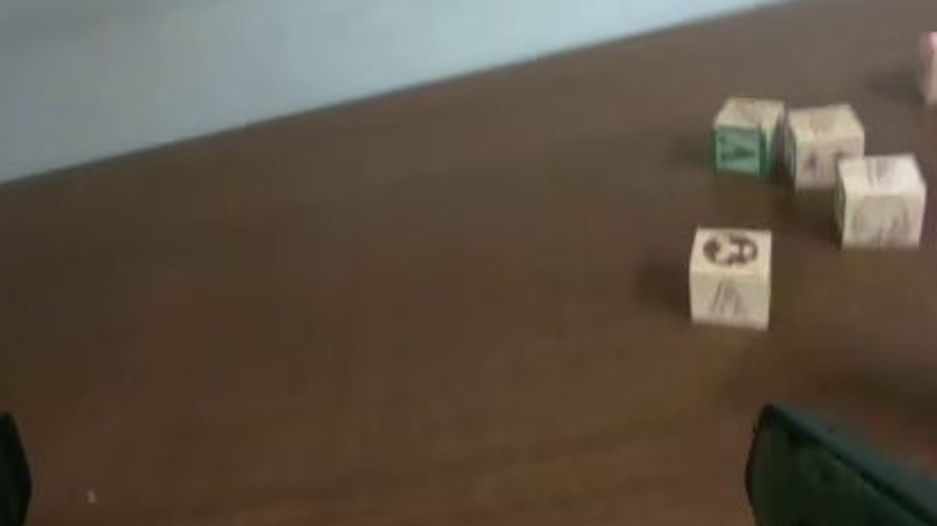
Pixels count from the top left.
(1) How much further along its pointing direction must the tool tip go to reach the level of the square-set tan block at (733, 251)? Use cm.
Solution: 19.9 centimetres
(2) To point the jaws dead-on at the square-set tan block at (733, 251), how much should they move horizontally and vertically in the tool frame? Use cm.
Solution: right: 14.5 centimetres, then down: 9.0 centimetres
